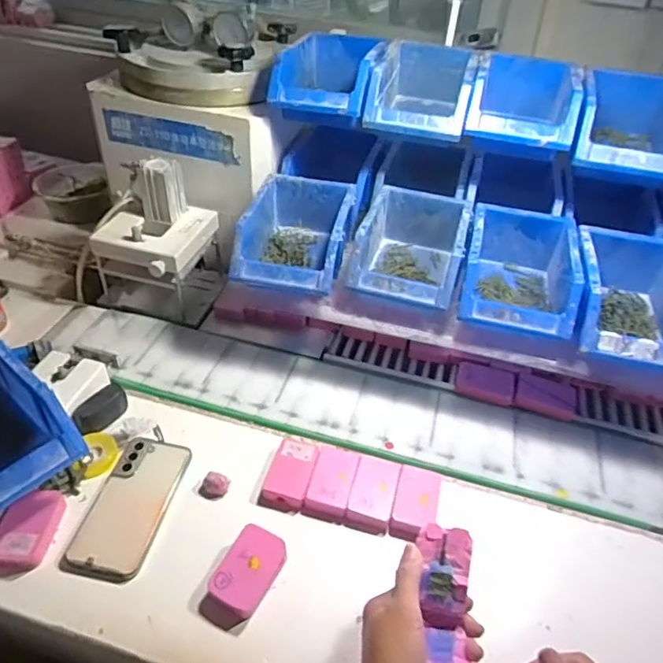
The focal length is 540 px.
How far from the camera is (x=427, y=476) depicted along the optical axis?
57.5 centimetres

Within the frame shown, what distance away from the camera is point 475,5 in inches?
40.32

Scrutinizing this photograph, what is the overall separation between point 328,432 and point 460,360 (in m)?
0.199

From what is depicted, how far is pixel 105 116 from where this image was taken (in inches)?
30.21

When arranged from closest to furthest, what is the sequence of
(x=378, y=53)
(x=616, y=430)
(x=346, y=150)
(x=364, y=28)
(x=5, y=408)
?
(x=5, y=408) → (x=616, y=430) → (x=378, y=53) → (x=346, y=150) → (x=364, y=28)

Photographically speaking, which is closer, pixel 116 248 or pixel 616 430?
pixel 616 430

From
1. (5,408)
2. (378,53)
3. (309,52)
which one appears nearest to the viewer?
(5,408)

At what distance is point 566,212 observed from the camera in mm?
685

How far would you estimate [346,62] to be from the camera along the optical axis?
2.580 ft

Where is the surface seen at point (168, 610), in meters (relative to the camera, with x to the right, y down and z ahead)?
(-0.145, 0.249, 0.484)

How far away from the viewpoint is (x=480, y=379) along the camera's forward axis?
67.3 centimetres

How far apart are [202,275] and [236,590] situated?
0.504 metres

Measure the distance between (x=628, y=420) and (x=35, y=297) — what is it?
817 mm

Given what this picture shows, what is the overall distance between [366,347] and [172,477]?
0.996ft

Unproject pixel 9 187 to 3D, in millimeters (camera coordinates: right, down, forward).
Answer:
(-571, -256, 963)

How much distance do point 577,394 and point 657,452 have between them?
10.1cm

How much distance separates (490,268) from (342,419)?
0.271 m

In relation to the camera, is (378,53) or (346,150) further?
(346,150)

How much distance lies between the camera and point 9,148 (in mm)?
953

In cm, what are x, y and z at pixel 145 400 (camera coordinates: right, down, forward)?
(-22.3, 8.3, 65.1)

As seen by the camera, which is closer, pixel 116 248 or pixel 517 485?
pixel 517 485

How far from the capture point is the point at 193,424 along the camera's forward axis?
0.639 m

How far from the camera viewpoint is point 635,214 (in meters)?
0.719
